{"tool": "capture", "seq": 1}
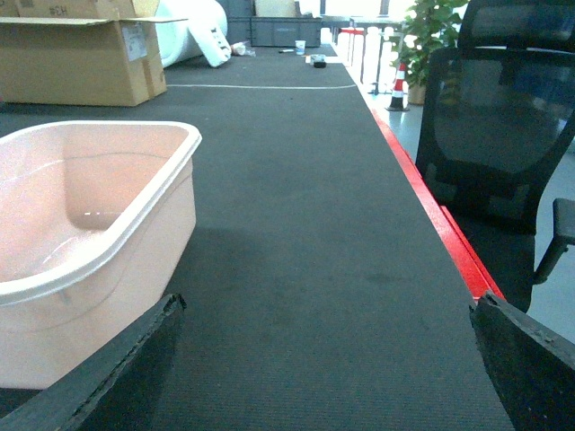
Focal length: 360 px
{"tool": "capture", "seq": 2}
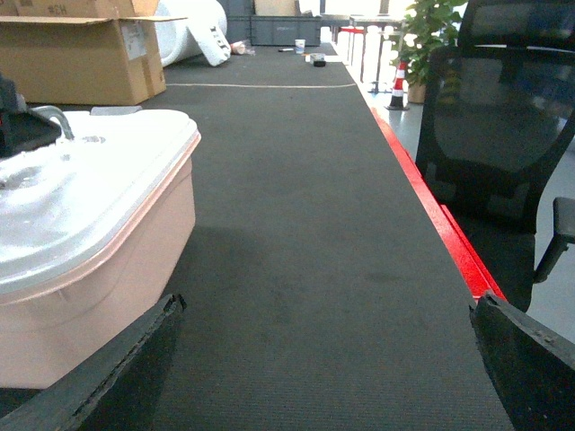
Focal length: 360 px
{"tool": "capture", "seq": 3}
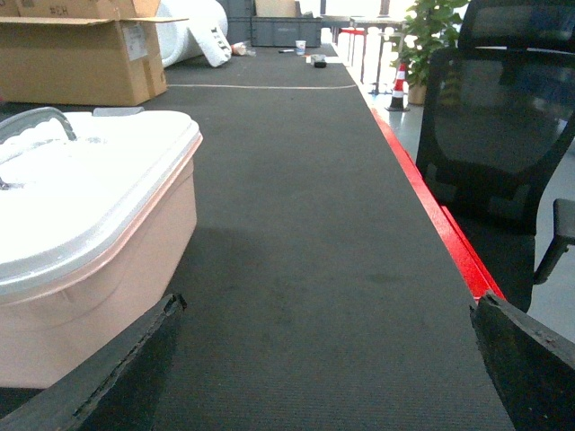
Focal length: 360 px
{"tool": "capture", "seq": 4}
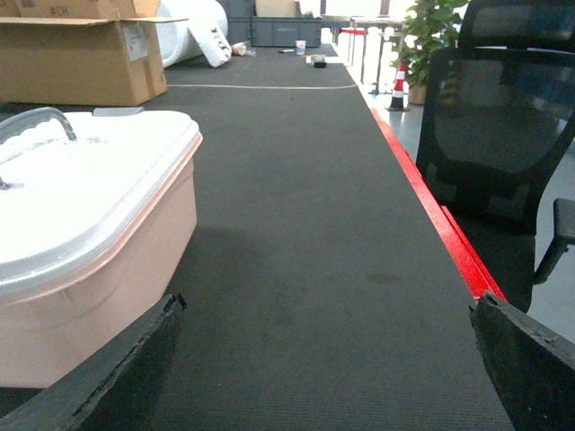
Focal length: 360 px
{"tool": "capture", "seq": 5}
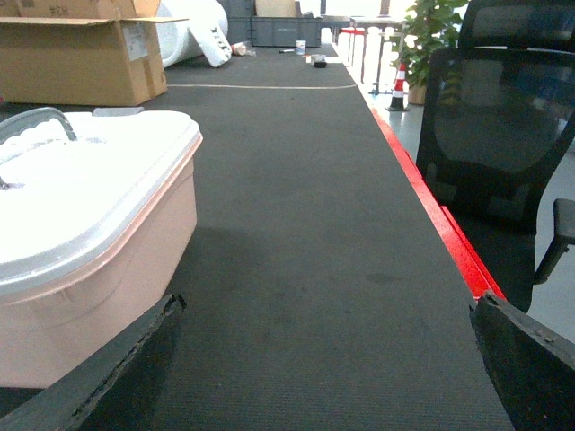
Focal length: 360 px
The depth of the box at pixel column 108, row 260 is 243 mm.
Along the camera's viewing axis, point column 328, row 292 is 419 mm out.
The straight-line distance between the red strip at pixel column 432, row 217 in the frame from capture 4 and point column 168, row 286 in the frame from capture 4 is 403 mm.
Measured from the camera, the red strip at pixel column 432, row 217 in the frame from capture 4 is 569 mm away.
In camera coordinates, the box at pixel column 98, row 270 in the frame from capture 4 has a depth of 235 mm.
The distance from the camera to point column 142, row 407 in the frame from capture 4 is 83 mm.
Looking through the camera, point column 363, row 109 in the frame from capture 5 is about 1124 mm away.
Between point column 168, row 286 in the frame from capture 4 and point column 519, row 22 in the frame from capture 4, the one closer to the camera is point column 168, row 286 in the frame from capture 4.
